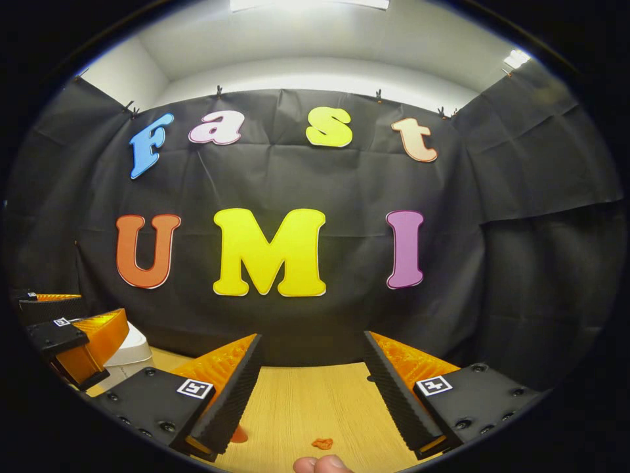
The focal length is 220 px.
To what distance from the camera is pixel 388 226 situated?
715 mm

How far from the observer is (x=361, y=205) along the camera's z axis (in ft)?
2.37

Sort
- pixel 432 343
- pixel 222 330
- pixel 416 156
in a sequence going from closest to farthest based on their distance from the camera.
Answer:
pixel 222 330 < pixel 432 343 < pixel 416 156

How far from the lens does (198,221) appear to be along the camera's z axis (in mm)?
633

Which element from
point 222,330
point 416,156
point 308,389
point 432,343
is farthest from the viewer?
point 416,156

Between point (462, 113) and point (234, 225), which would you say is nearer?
point (234, 225)

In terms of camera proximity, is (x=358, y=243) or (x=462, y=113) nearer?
(x=358, y=243)

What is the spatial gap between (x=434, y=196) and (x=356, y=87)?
81.3 centimetres

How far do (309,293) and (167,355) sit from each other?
678mm

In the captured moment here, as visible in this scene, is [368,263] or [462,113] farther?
[462,113]

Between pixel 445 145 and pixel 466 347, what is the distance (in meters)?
1.15

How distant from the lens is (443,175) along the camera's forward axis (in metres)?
0.79

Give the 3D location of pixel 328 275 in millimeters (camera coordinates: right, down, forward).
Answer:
(43, 141, 661)

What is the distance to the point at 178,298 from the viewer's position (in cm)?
58.5

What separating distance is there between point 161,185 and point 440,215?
43.78 inches

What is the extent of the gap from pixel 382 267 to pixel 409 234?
0.567ft

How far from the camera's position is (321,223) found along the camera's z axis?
683mm

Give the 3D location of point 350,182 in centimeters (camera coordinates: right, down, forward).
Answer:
(13.0, -22.2, 73.9)

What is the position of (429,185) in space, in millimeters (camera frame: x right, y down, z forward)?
(482, -246, 772)

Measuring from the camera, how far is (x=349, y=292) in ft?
2.17

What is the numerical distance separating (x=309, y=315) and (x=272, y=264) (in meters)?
0.22

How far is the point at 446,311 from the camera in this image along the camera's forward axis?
0.71m

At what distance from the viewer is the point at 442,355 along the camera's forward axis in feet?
2.27
